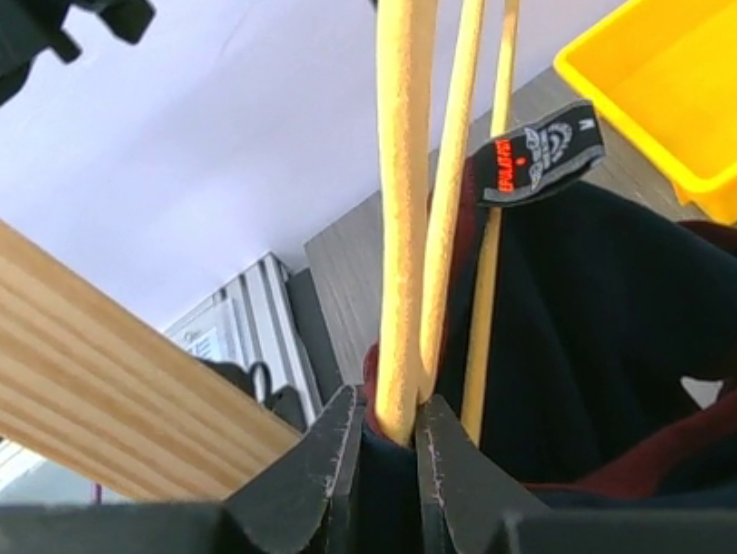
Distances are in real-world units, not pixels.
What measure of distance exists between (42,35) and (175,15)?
0.391 m

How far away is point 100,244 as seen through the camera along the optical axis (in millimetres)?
786

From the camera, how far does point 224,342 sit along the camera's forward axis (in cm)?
79.9

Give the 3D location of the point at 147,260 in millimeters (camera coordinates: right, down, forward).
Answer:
(-247, -17, 813)

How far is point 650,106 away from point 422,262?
58.8 centimetres

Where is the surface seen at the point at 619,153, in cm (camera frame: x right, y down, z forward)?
(22.3, -10.9, 62.6)

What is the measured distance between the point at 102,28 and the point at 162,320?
1.135ft

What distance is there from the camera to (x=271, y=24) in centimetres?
68.9

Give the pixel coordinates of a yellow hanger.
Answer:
(407,160)

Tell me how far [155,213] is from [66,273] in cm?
60.5

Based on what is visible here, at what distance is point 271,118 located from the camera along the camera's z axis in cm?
74.7

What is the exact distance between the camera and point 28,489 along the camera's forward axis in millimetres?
849

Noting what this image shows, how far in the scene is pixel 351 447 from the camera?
0.354ft

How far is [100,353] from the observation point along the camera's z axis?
20.5 cm

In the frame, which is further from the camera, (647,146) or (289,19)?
(289,19)

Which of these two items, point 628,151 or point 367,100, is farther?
point 367,100

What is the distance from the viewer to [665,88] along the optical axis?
636 mm

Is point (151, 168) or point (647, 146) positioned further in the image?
point (151, 168)
